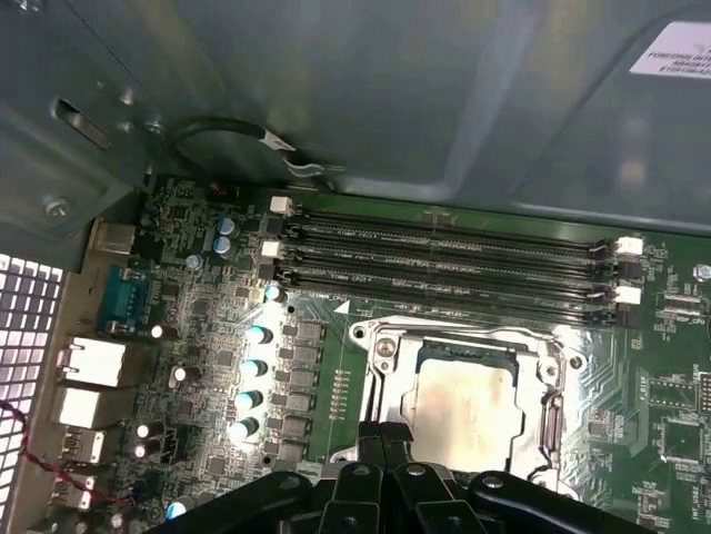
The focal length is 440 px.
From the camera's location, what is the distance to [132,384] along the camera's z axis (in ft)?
0.62

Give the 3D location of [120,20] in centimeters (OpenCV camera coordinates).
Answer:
(-6.2, -6.7, 11.5)

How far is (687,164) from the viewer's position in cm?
14.2

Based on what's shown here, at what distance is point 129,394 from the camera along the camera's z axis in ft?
0.64

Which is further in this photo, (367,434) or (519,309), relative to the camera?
(519,309)

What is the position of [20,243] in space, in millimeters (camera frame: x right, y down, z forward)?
(-116, -11, 151)

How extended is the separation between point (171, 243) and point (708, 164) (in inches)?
8.52

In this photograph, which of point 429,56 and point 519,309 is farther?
point 519,309

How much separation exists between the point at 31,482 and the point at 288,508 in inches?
5.22

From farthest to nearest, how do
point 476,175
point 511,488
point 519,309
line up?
point 519,309
point 476,175
point 511,488

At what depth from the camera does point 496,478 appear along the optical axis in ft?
0.36

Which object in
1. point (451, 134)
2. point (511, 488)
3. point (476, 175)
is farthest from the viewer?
point (476, 175)

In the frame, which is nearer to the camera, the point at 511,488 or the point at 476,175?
the point at 511,488

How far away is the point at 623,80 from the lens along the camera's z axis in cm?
10.7

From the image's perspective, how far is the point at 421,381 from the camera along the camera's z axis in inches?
7.37

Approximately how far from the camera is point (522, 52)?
0.10m

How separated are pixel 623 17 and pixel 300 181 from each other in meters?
0.14

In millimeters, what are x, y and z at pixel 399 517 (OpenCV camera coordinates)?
(11, 59, 106)

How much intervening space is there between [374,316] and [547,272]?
0.08 meters

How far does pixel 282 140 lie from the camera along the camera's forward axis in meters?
0.17

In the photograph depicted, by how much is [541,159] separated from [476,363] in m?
0.09

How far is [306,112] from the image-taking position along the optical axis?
0.15m
